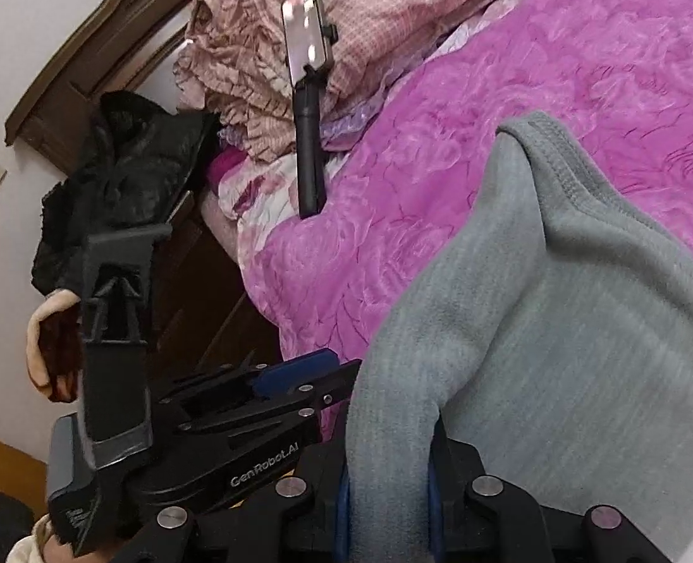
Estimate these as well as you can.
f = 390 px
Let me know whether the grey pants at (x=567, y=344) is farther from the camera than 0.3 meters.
No.

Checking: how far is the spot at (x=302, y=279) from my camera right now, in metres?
0.32

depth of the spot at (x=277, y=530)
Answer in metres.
0.06

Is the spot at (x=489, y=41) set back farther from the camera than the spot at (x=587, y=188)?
Yes.

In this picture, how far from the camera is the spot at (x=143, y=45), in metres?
0.71

